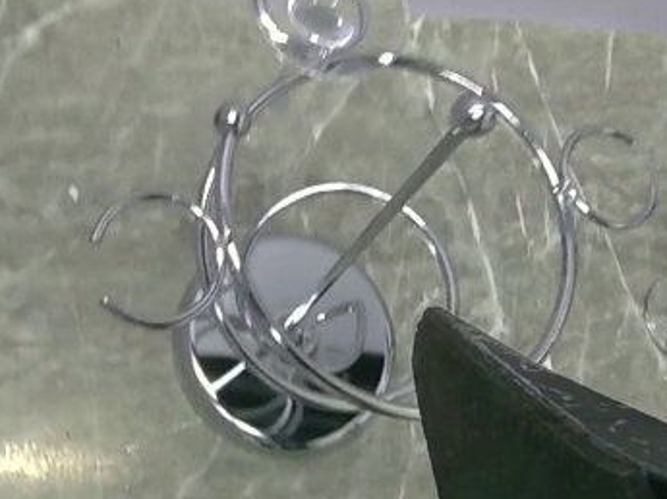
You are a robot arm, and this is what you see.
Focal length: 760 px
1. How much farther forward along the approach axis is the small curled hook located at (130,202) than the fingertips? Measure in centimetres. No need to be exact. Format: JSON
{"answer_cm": 26}
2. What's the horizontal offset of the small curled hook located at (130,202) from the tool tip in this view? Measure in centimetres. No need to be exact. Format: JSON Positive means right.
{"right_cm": -6}
